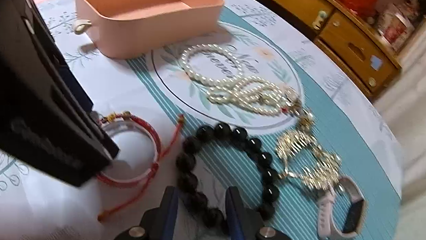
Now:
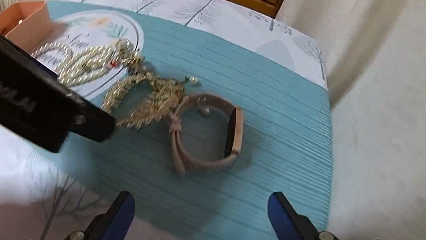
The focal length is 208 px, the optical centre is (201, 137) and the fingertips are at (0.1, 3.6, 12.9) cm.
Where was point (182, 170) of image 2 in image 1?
[328, 234]
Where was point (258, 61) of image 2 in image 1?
[370, 156]
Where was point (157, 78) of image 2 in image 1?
[320, 147]
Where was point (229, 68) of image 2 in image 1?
[354, 155]
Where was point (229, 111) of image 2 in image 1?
[356, 197]
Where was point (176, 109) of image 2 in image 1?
[334, 184]
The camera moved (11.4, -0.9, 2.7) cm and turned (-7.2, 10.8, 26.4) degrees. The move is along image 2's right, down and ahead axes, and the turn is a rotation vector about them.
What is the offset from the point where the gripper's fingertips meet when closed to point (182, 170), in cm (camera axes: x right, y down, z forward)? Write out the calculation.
Same point in image 1: (328, 234)
Lens distortion: too large to triangulate
Estimated depth ~ 13.9 cm
Right of the camera = (x - centre x) * depth / focal length = (182 - 201) * 13.9 / 208 = -1.3 cm
Down from the camera = (y - centre y) * depth / focal length = (170 - 137) * 13.9 / 208 = 2.2 cm
Offset = (right, down, depth) - fingertips = (-1.3, 2.2, 13.9) - (0.1, 3.6, 12.9) = (-1.4, -1.4, 1.0) cm
Between the fingers? maybe
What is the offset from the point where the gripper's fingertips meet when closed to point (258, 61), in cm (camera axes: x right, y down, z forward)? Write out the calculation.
Same point in image 1: (370, 156)
Lens distortion: too large to triangulate
Estimated depth ~ 24.1 cm
Right of the camera ~ 7.2 cm
Down from the camera ~ -9.6 cm
Offset = (right, down, depth) - fingertips = (7.2, -9.6, 24.1) - (0.1, 3.6, 12.9) = (7.1, -13.2, 11.2) cm
Between the fingers? no
